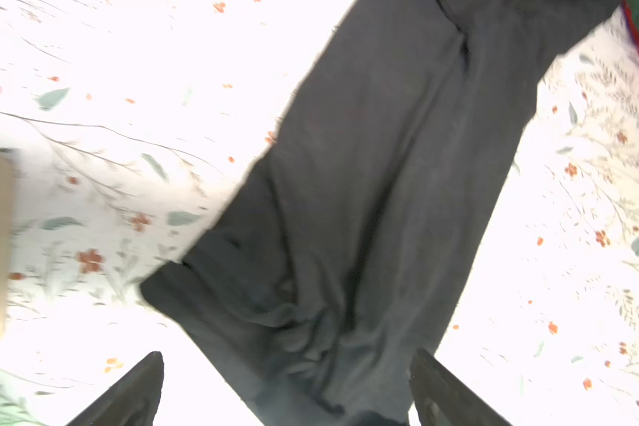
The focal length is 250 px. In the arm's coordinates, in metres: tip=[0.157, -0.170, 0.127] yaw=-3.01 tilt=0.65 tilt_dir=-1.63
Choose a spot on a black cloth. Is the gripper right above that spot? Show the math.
Black cloth: at (309, 292)
Going straight down, the gripper lands at: (264, 320)
Error right in the image ≈ 0.036 m
Error up in the image ≈ 0.016 m
Image right, in the arm's axes = (cos(yaw), sin(yaw)) = (cos(-3.01), sin(-3.01)) = (-0.991, -0.131)
Image up, in the arm's axes = (-sin(yaw), cos(yaw)) = (0.131, -0.991)
Move = error right × image right + error up × image up = 0.036 × (-0.991, -0.131) + 0.016 × (0.131, -0.991) = (-0.034, -0.021) m
New position = tip + move = (0.157, -0.170) + (-0.034, -0.021) = (0.123, -0.191) m
Distance to move = √((-0.034)² + (-0.021)²) = 0.040 m
Lined up (within 0.02 m)? 0.040 ≥ 0.02, so no
